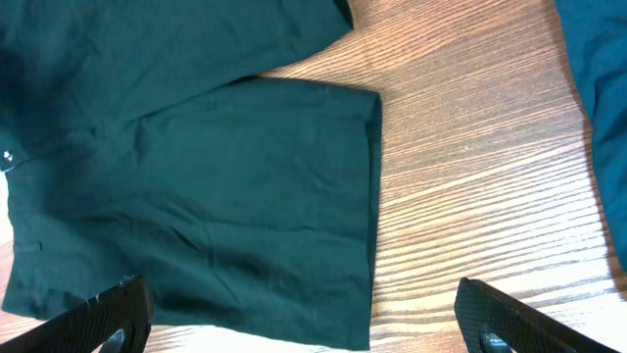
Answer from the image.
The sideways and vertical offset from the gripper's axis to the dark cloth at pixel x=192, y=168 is 5.4 in to the left and 2.9 in down.
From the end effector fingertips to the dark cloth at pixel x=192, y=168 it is 12.0 in.
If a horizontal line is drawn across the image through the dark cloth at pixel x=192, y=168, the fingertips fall below it.
